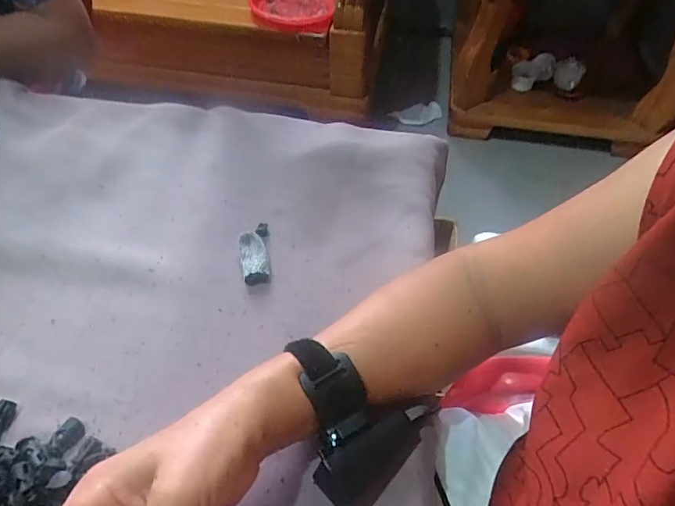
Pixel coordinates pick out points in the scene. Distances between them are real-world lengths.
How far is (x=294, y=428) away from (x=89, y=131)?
1.511 feet

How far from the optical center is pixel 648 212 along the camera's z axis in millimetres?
230

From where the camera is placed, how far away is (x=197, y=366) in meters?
0.39

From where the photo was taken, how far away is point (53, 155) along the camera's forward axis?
0.54m

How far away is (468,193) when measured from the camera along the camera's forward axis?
148.9 centimetres

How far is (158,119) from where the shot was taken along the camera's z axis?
605mm

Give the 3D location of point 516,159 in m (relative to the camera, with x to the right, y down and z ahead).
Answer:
(0.545, -0.285, 1.457)

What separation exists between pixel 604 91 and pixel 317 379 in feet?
4.92

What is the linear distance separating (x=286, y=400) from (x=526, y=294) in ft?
0.56

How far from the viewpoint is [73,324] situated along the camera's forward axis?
41.3cm

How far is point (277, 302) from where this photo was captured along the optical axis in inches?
16.91

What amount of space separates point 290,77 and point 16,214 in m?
1.01

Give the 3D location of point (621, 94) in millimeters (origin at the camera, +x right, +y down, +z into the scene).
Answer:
(859, -481, 1438)

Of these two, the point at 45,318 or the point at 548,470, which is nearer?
the point at 548,470

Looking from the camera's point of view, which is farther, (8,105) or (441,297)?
(8,105)

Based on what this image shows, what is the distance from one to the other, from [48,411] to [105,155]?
301 millimetres

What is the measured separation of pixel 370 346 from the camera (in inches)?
12.78

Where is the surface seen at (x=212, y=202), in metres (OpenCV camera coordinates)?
(-0.131, -0.053, 0.507)

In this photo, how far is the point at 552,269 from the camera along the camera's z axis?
0.979 feet

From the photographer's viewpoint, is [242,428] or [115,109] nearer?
[242,428]

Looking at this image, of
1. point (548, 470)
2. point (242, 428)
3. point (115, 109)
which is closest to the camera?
point (548, 470)

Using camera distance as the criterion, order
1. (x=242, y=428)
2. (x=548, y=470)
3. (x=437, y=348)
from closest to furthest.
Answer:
(x=548, y=470) → (x=242, y=428) → (x=437, y=348)

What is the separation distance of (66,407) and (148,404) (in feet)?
0.20
